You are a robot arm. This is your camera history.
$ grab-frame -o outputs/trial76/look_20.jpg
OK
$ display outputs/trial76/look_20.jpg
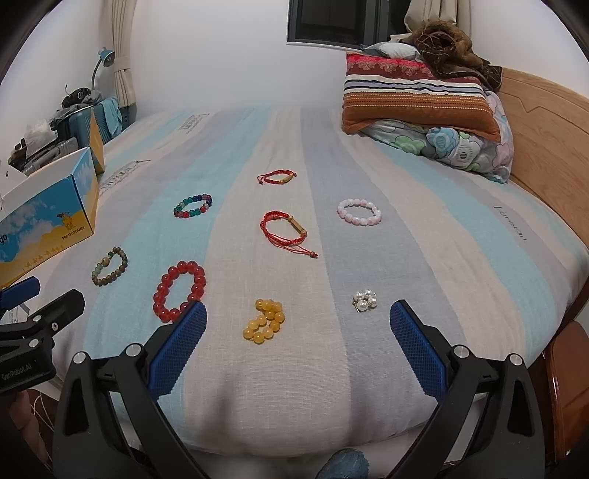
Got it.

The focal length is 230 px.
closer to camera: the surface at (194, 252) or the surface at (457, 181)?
the surface at (194, 252)
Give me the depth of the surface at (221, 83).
0.988 meters
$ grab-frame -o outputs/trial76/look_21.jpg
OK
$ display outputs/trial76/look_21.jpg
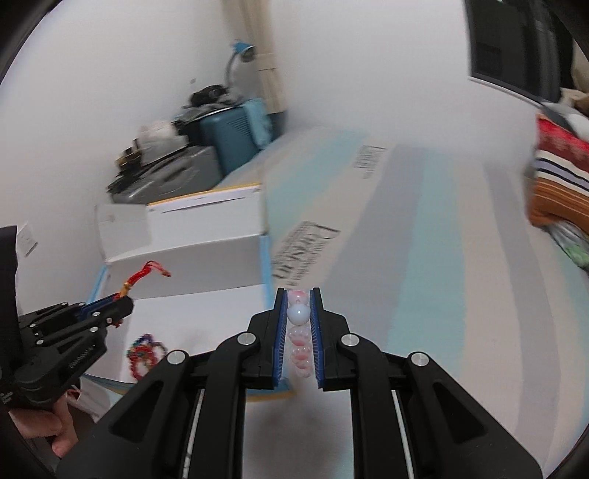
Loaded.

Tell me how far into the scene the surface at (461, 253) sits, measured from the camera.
0.455 meters
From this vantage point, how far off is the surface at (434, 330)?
0.323 meters
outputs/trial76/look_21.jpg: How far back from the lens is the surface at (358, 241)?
0.523 meters
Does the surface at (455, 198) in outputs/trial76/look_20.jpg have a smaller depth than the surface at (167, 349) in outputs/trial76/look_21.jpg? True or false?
false
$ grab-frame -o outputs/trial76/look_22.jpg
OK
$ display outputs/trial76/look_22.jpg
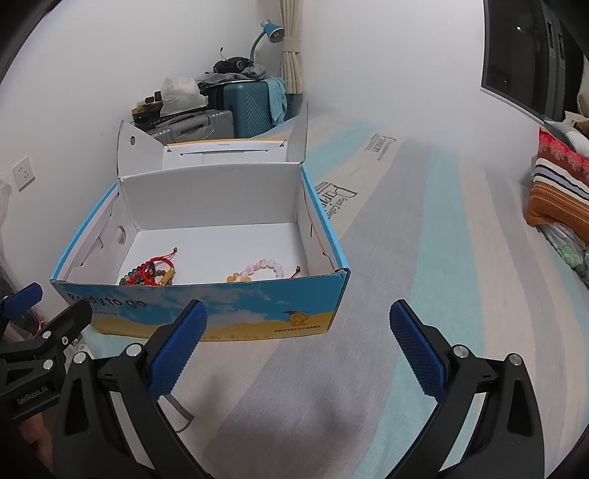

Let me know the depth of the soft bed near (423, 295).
0.313 meters
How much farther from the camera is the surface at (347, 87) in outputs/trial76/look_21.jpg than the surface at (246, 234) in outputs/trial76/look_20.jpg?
0.608 meters
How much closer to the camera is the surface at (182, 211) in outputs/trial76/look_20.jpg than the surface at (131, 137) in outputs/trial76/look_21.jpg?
0.361 meters
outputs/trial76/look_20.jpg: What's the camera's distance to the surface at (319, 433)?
0.129 meters
